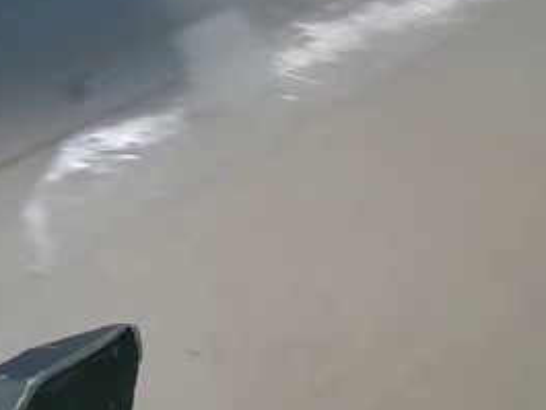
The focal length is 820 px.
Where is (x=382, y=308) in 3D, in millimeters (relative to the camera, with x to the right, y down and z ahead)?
(26, 24, 190)

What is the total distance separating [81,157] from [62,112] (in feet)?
0.069

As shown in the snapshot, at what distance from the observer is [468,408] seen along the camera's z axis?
169 mm

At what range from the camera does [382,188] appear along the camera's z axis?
0.721 feet

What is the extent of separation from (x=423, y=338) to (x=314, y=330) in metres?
0.025

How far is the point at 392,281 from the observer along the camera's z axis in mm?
196

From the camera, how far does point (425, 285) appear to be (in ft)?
0.639

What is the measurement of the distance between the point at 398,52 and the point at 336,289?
10.0cm

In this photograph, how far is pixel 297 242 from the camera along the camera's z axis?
205mm

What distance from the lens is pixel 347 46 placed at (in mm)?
265

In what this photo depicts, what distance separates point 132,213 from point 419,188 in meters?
0.075

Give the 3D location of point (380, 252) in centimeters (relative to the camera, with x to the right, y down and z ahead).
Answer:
(2.7, 1.2, 20.3)

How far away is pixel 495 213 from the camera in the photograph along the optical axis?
21.2 centimetres

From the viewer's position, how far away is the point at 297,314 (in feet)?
0.619

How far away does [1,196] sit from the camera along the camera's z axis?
8.62 inches

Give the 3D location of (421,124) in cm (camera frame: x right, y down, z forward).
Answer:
(4.3, -2.3, 23.9)
